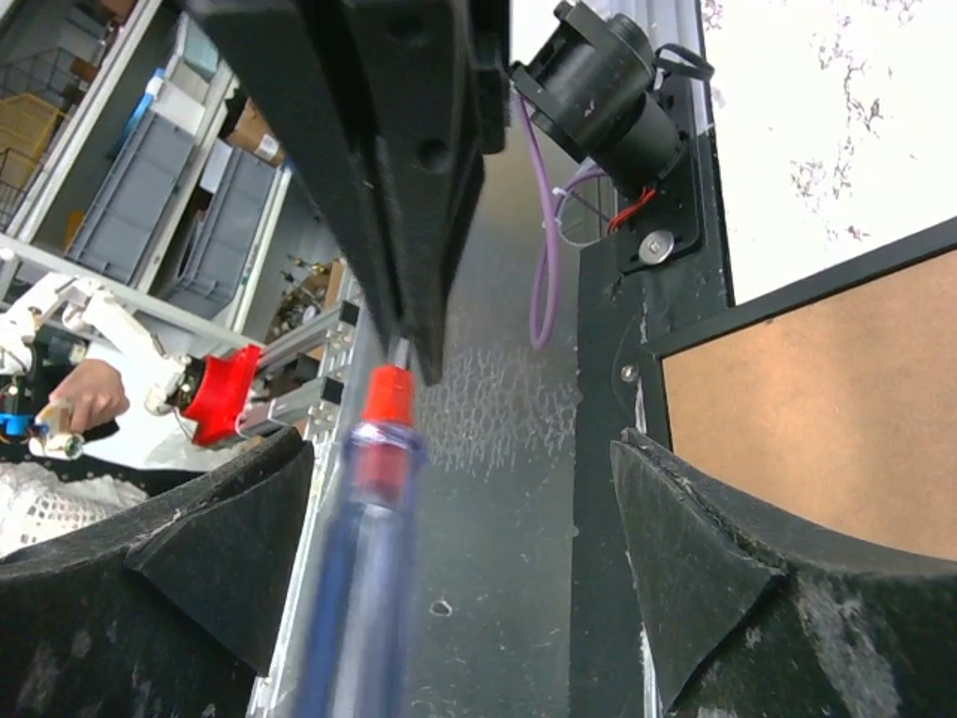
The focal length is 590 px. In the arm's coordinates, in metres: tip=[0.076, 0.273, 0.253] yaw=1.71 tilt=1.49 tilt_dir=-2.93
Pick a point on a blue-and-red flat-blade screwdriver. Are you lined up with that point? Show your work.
Blue-and-red flat-blade screwdriver: at (353, 661)
Spot straight below the gripper: (460, 440)
Gap right in the image ≈ 0.003 m
Gap up in the image ≈ -0.054 m
Image right, in the arm's axes = (cos(yaw), sin(yaw)) = (cos(1.71), sin(1.71)) = (-0.139, 0.990)
Image up, in the arm's axes = (-sin(yaw), cos(yaw)) = (-0.990, -0.139)
Move = gap right × image right + gap up × image up = 0.003 × (-0.139, 0.990) + (-0.054) × (-0.990, -0.139) = (0.053, 0.010) m
Target = tip + move = (0.076, 0.273) + (0.053, 0.010) = (0.129, 0.283) m
Length of the move = √(0.053² + 0.010²) = 0.054 m
Lined up (within 0.02 m)? 0.054 ≥ 0.02, so no
